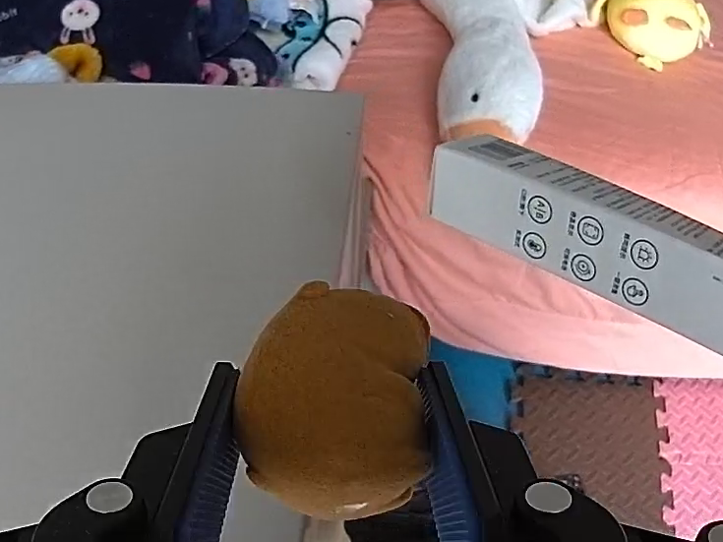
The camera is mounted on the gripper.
If a cord tied at the lens exactly reached the yellow toy at pixel <650, 14>, would it be too short for the small brown plush bear at pixel <328, 413>?
Answer: no
If each object's y is its pixel distance from the top edge of the image, which is nearer zero, the yellow toy at pixel <650, 14> or the small brown plush bear at pixel <328, 413>?
Answer: the yellow toy
If the small brown plush bear at pixel <328, 413> were used as a stand-in for the size of the yellow toy at pixel <650, 14>, would that overestimate or underestimate the size of the yellow toy at pixel <650, 14>?
Answer: underestimate
If you covered the right half of this photo with your hand, would most of the box at pixel <666, 267> still be visible?
Answer: no
Suppose the small brown plush bear at pixel <328, 413> and the yellow toy at pixel <650, 14> were shifted, keeping their distances from the camera, so it looked straight through both. Which would be at the back, the yellow toy at pixel <650, 14> or the small brown plush bear at pixel <328, 413>?
Answer: the yellow toy
In standard image pixel coordinates, would the check x(the yellow toy at pixel <650, 14>) > x(the small brown plush bear at pixel <328, 413>) pass?
Answer: yes
